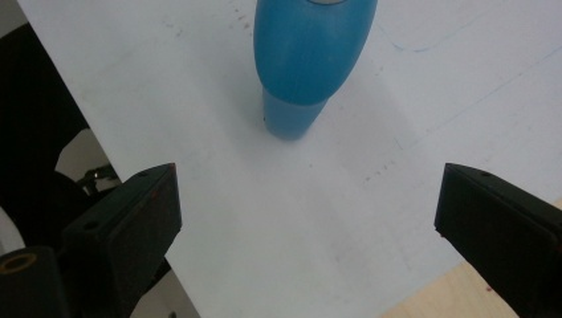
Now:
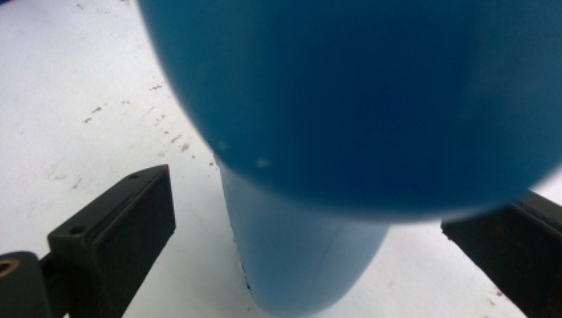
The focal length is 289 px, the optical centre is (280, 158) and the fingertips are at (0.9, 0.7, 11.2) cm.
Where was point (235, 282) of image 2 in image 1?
[257, 115]
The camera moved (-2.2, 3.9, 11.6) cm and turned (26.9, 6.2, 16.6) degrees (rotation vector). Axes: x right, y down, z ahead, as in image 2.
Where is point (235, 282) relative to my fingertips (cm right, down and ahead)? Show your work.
Same point in image 1: (257, 115)
Lens distortion: small, but the shift is too small to rely on once the turn is undone
Depth ≈ 15.0 cm
Right of the camera = (x - centre x) * depth / focal length = (235 - 280) * 15.0 / 289 = -2.3 cm
Down from the camera = (y - centre y) * depth / focal length = (282 - 158) * 15.0 / 289 = 6.4 cm
Offset = (right, down, depth) - fingertips = (-2.3, 6.4, 15.0) - (0.9, 0.7, 11.2) = (-3.2, 5.7, 3.8) cm
Between the fingers? no
